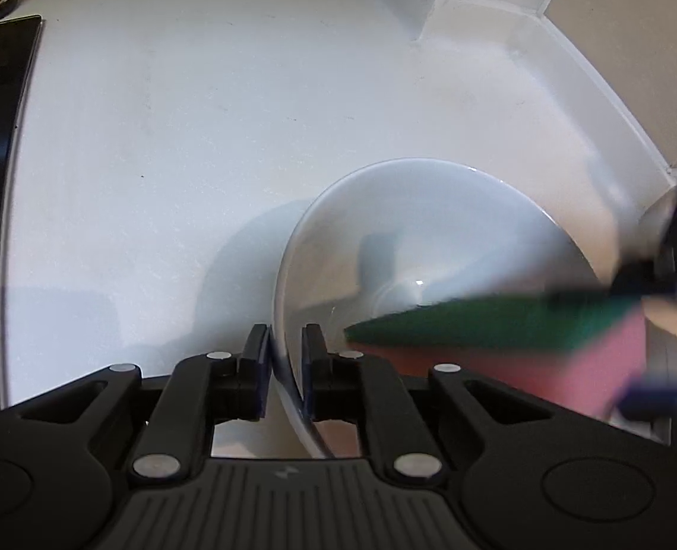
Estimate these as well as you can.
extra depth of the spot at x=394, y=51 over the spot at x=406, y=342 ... 7 in.
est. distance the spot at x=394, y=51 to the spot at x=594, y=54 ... 9 in.
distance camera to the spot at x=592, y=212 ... 13 in.
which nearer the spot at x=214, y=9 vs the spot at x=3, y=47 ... The spot at x=3, y=47.
